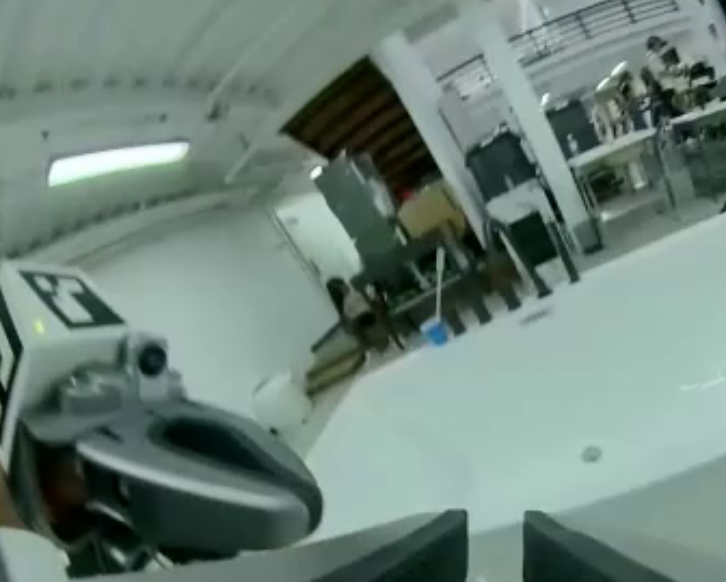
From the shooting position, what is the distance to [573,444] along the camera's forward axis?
77.1cm

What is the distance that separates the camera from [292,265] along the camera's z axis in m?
4.984

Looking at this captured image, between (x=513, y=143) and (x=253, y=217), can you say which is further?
(x=253, y=217)

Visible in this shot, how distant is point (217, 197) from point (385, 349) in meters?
2.696

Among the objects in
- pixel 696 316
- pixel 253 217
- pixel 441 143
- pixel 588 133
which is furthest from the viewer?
pixel 253 217

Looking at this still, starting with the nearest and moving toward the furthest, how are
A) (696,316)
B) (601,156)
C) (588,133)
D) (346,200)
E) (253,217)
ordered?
(696,316) < (601,156) < (588,133) < (346,200) < (253,217)

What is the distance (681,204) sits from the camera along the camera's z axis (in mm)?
1965

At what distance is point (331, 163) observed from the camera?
3564 mm

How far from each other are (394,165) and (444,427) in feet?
12.469

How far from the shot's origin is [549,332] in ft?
2.623

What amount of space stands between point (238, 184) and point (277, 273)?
4.019 ft

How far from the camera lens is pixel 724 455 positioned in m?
0.173

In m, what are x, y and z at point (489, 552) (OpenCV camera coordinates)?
(0.153, 0.377, 0.355)

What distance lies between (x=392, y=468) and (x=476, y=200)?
9.521ft

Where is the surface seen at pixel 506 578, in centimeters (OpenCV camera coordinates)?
(19.4, 46.8, 37.1)

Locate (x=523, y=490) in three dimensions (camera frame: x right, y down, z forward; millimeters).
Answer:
(460, 618, 802)

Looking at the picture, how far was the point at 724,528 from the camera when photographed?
187mm

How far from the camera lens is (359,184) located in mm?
3519

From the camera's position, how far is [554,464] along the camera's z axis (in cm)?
78.5

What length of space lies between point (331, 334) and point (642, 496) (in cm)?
457.2

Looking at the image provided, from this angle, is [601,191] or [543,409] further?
[601,191]

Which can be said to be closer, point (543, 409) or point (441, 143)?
point (543, 409)

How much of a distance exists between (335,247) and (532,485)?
5192mm
